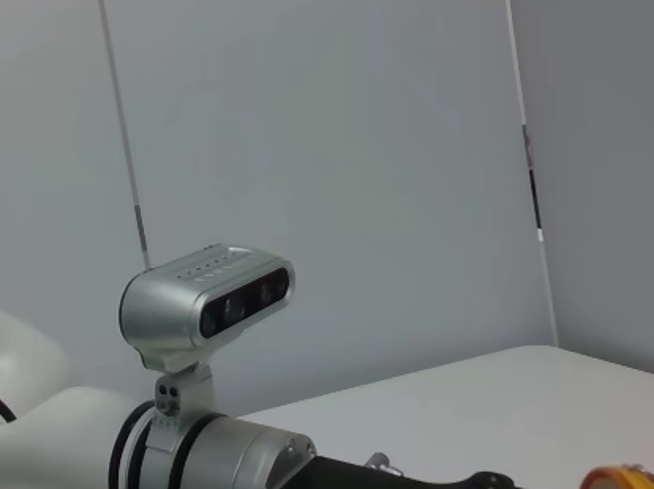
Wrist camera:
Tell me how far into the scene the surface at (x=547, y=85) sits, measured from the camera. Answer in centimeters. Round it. Around 96 cm.
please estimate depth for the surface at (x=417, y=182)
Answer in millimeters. Around 987 mm.
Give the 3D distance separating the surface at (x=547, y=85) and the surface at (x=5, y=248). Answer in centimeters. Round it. Around 54 cm.
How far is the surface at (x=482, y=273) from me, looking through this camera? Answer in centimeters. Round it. Around 102 cm.
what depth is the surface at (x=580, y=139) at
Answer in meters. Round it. Around 0.93 m.
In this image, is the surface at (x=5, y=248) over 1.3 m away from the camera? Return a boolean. False
